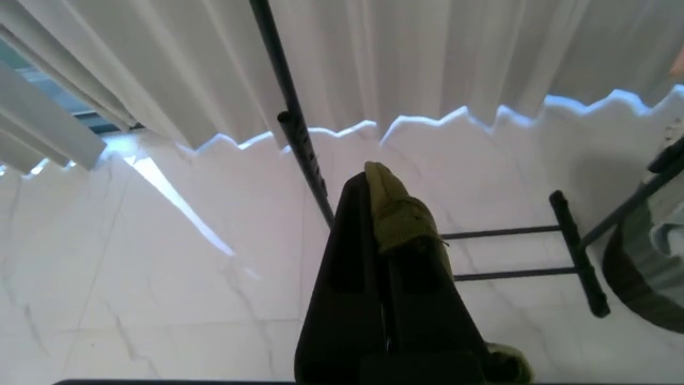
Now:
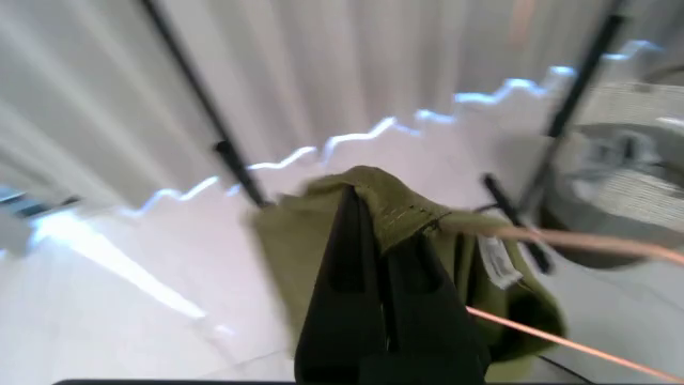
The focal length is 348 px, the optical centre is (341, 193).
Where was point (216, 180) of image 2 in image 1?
[272, 135]
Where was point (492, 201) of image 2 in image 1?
[554, 223]
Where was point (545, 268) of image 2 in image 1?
[598, 311]
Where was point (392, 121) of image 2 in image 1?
[465, 112]
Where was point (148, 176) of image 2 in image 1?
[211, 121]
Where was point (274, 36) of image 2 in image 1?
out of view
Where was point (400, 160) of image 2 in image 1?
[464, 156]
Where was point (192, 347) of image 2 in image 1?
[221, 291]
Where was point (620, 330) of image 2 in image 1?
out of view
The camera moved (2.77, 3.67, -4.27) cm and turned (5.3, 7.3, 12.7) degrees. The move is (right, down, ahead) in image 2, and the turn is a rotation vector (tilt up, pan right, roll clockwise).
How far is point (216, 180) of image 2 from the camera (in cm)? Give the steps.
In image 1: (272, 135)
Lens distortion: small
With the camera's turn undone = (272, 135) rotated by (-5.3, -7.3, -12.7) degrees = (218, 188)
Shift in y = 188 - 180 = 8 px, too small to triangulate
Depth: about 142.9 cm
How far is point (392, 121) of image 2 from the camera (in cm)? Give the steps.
In image 1: (465, 112)
Lens distortion: small
With the camera's turn undone = (465, 112) rotated by (-5.3, -7.3, -12.7) degrees = (399, 128)
Shift in x = 399 - 392 = 7 px, too small to triangulate
Depth: about 152.1 cm
